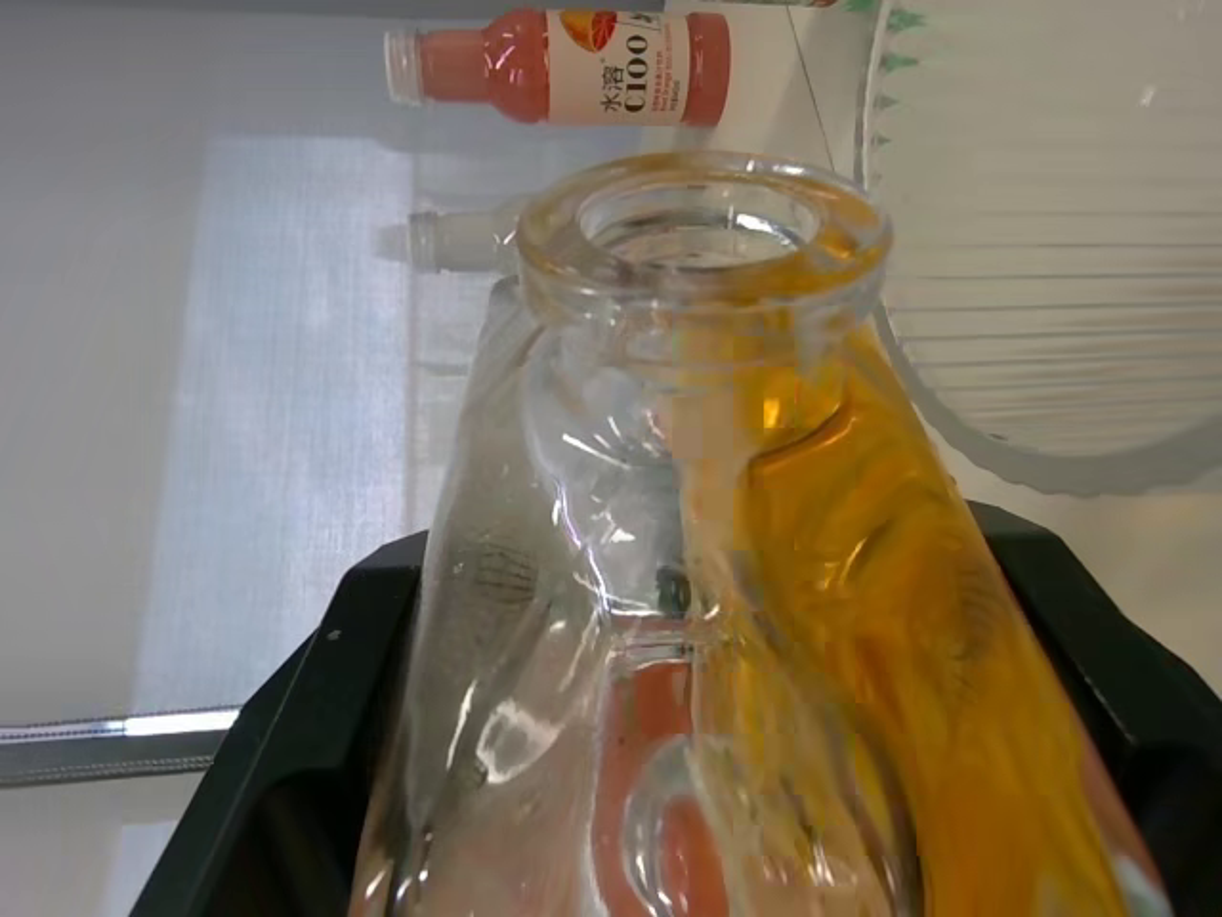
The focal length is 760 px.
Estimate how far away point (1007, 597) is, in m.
0.068
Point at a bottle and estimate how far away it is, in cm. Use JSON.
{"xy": [569, 65], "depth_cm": 43.7}
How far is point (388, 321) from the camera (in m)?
0.841
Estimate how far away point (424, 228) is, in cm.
50.5
